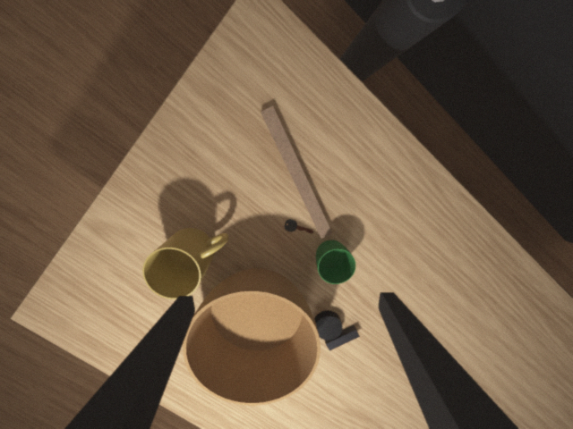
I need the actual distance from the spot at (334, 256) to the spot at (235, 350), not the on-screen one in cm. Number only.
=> 25.0
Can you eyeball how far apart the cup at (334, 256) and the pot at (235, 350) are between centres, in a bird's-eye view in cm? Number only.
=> 16.8
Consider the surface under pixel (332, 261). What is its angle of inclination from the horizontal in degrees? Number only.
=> 1
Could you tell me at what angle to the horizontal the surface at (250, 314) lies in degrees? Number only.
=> 0
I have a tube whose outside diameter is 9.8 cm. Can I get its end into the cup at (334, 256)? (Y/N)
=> N
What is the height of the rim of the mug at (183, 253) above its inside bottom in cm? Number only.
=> 8.2
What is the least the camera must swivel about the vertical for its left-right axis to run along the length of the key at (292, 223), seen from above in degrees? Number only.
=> 18
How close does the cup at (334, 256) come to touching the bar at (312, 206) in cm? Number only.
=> 1.0
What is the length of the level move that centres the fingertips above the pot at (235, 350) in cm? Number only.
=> 22.2
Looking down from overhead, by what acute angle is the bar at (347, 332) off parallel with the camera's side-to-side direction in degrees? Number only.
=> 29
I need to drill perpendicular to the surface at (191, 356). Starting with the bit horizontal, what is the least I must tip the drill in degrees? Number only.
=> 4
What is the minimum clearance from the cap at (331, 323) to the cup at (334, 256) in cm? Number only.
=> 8.3
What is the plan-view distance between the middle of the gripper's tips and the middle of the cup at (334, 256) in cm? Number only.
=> 13.9
